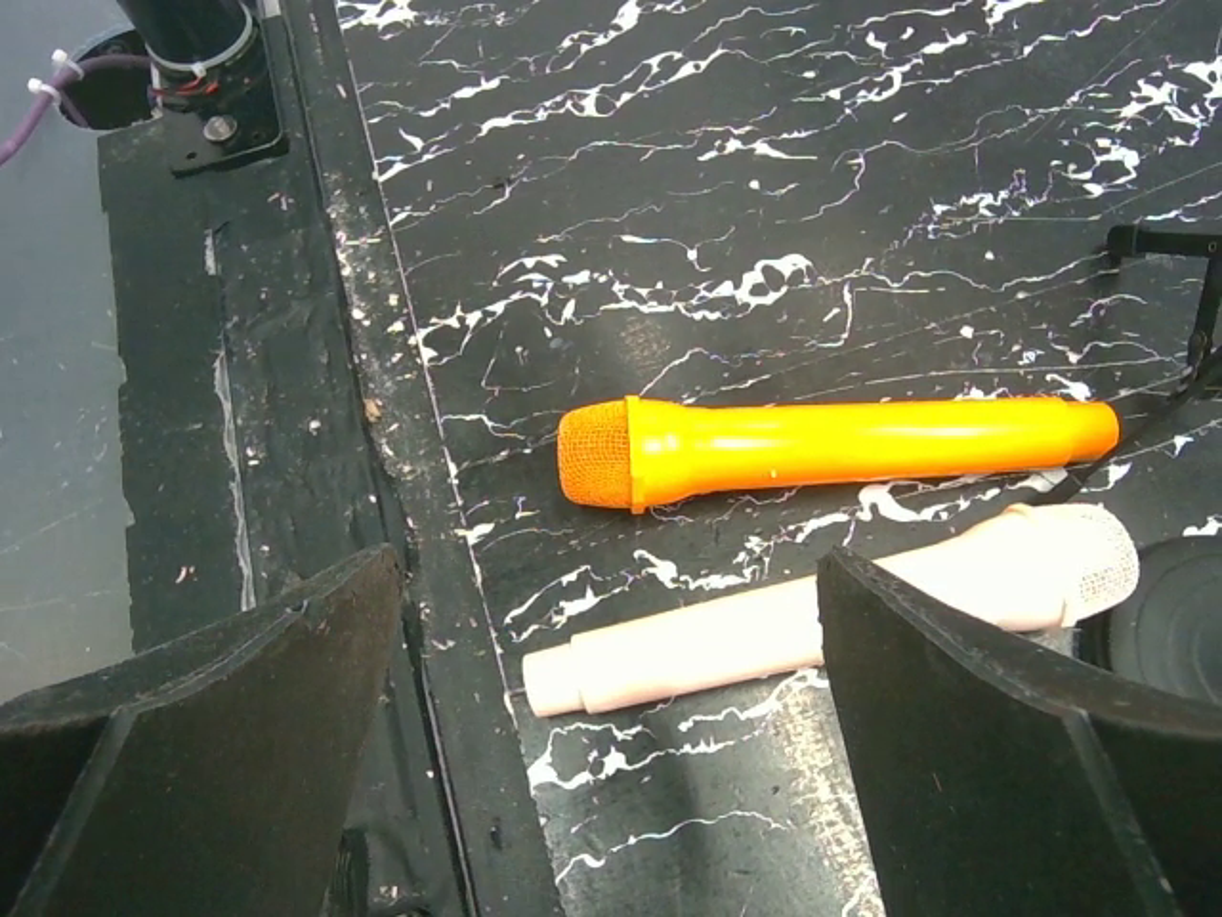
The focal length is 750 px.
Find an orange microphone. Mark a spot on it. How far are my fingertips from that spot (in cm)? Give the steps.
Where the fingertips would meet: pixel (604, 566), depth ≈ 14.9 cm
Orange microphone: pixel (634, 453), depth ≈ 29.6 cm
Ahead = object depth - fingertip depth = 29.6 - 14.9 = 14.7 cm
Right of the fingertips ≈ 1.0 cm
Down from the fingertips ≈ -2.5 cm
Distance = √(ahead² + right² + down²) = √(14.7² + 1.0² + (-2.5)²) = 14.9 cm
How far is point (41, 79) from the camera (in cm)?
48.0
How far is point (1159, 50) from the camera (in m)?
0.42
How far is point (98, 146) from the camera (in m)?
0.45
